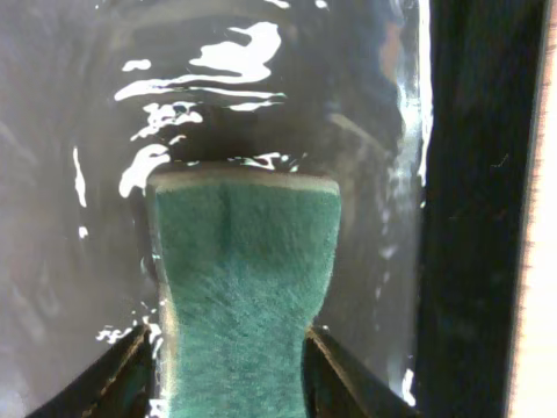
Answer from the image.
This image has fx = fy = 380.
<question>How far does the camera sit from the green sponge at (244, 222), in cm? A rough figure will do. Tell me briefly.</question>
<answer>About 10 cm.</answer>
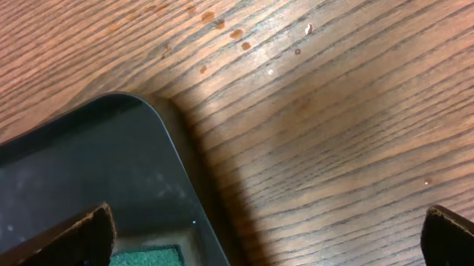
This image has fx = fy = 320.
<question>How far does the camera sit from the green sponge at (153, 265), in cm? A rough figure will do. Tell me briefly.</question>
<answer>About 18 cm.</answer>
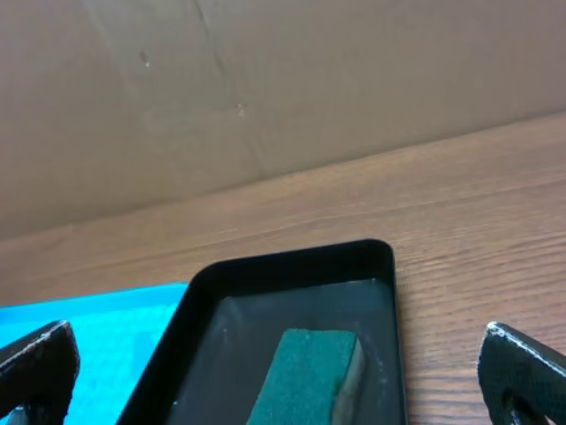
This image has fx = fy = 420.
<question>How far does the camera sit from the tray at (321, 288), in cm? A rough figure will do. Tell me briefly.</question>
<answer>About 38 cm.</answer>
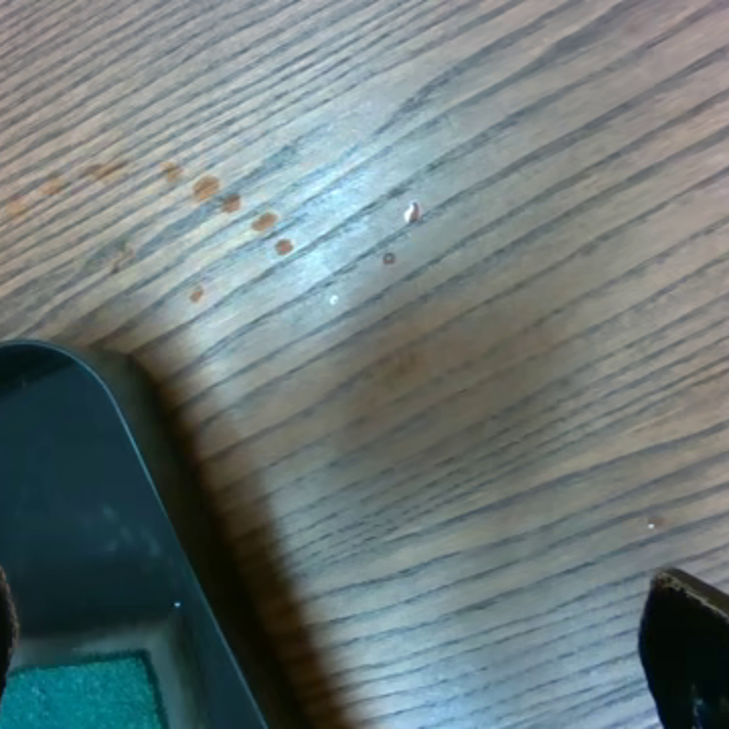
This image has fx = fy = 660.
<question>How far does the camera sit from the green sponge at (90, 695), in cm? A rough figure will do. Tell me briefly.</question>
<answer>About 18 cm.</answer>
